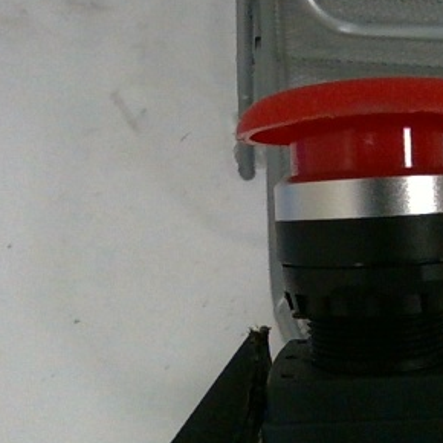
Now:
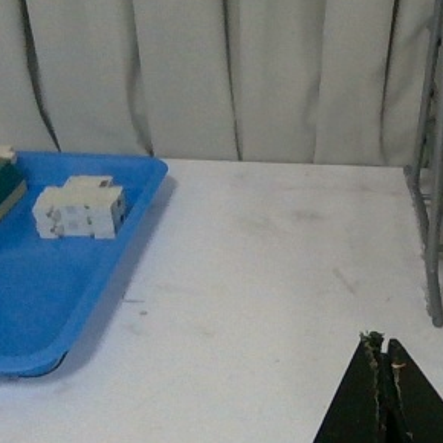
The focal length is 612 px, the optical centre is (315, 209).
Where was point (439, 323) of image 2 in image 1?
[248, 173]
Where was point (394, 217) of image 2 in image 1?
[210, 6]
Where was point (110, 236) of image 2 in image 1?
out of view
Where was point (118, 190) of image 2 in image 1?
out of view
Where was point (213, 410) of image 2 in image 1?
out of view
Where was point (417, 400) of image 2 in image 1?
on the gripper
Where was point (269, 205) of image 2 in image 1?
out of view
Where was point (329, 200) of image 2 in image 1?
out of view
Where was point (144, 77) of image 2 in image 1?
out of view
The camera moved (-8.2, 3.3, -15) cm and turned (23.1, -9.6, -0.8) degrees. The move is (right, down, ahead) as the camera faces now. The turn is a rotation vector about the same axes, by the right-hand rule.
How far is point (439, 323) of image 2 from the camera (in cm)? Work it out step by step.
Same point in image 1: (248, 173)
Lens distortion: small
Corrected for the turn = (248, 173) rotated by (-23.1, 9.6, 0.8) degrees = (350, 428)
Disparity in y = 428 - 323 = 105 px
Pixels from centre = 428 - 209 = 219 px
Depth = (focal length · move down - pixels from centre · move ahead) / disparity = (612 · 3.3 - 219 · (-15)) / 105 = (2019.6 - (-3285)) / 105 = 5304.6 / 105 = 50.5 cm
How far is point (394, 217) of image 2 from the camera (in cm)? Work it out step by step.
Same point in image 1: (210, 6)
Lens distortion: small
Corrected for the turn = (210, 6) rotated by (-23.1, 9.6, 0.8) degrees = (318, 261)
Disparity in x = 318 - 394 = -76 px
Pixels from centre = 318 - 315 = 3 px
Depth = (focal length · move right - pixels from centre · move ahead) / disparity = (612 · (-8.2) - 3 · (-15)) / (-76) = (-5018.4 - (-45)) / (-76) = -4973.4 / (-76) = 65.4 cm
